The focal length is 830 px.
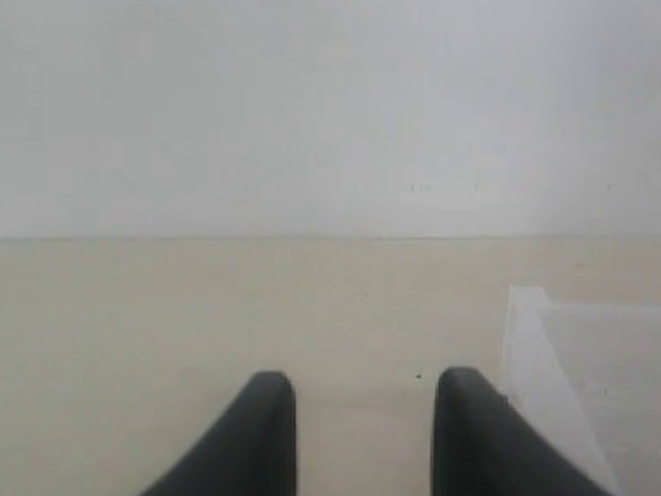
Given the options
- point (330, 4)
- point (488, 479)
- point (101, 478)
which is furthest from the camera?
point (330, 4)

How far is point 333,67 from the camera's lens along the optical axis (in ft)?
2.082

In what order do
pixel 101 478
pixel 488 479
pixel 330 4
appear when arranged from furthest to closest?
pixel 330 4
pixel 101 478
pixel 488 479

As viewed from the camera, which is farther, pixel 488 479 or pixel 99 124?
pixel 99 124

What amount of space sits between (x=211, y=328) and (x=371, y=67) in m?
0.232

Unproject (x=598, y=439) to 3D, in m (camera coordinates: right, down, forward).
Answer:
(0.153, 0.109, 0.473)

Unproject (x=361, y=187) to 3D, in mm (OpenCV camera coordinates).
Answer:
(25, -50, 683)

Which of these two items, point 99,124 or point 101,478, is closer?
point 101,478

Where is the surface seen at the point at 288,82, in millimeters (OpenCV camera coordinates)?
(-32, -127, 638)

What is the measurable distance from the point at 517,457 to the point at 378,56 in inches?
22.42

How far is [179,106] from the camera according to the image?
0.644 meters

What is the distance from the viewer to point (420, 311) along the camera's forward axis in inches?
23.53

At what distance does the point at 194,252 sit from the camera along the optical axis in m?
0.678

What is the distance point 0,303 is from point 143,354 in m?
0.126

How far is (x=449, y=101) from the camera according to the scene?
651mm

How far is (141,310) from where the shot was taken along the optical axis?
23.30 inches

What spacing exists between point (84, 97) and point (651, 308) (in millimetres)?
430

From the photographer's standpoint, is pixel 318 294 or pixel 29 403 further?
pixel 318 294

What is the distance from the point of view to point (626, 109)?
0.662 m

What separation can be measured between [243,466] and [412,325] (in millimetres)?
498

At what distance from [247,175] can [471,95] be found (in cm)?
18.9

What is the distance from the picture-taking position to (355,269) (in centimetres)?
65.9

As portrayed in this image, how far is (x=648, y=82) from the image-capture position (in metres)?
0.652
